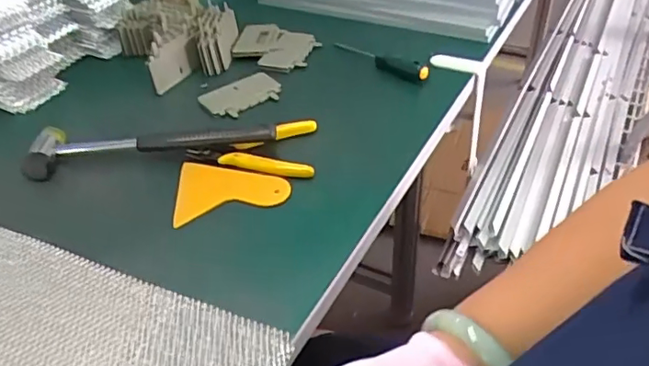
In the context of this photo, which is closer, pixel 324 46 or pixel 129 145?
pixel 129 145

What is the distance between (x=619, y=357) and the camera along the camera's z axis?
0.607 ft

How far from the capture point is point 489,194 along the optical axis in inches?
27.32

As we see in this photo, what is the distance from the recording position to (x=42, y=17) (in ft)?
2.294

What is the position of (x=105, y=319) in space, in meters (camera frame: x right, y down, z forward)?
(-0.155, 0.096, 0.399)

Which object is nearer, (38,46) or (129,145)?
(129,145)

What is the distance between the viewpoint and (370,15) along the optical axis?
715mm

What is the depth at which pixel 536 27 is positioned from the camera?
1.696 metres

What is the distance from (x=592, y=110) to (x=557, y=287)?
0.589 m

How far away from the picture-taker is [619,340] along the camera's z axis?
0.625 feet

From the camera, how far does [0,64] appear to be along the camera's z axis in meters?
0.593

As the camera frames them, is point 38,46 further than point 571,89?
No

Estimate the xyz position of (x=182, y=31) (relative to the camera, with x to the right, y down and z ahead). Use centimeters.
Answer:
(-16.6, -17.6, 65.8)

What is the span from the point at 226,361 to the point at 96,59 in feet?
1.618

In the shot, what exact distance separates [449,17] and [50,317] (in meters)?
0.527

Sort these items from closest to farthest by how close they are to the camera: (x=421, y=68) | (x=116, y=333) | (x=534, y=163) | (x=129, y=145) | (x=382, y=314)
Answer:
(x=116, y=333)
(x=129, y=145)
(x=421, y=68)
(x=534, y=163)
(x=382, y=314)

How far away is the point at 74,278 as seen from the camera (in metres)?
0.424

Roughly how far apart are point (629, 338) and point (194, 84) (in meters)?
0.545

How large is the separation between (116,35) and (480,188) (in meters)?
0.487

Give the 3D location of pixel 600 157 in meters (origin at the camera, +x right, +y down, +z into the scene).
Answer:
(0.373, -0.034, 0.763)

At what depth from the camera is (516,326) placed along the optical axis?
322mm

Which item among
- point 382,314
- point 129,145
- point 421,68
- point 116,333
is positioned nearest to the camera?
point 116,333

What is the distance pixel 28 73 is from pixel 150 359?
0.400 metres
